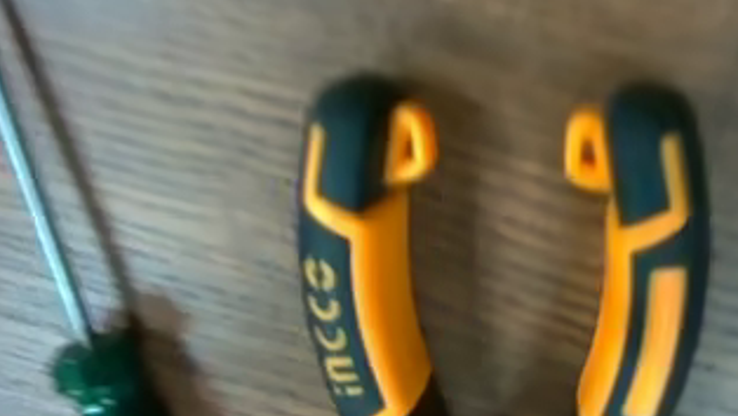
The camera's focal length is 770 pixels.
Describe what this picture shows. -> A blurry close-up shows a pair of orange and dark tool handles, one marked INGCO, beside a metal-shafted tool with a green handle on a brownish wood-grain surface.
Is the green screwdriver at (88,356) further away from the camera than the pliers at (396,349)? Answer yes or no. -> Yes
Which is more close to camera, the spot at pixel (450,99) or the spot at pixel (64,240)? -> spot at pixel (450,99)
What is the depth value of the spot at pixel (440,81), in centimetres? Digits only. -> 12.4
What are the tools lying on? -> A wood-grain surface
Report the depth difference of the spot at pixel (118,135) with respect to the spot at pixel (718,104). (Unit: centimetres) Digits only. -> 2.9
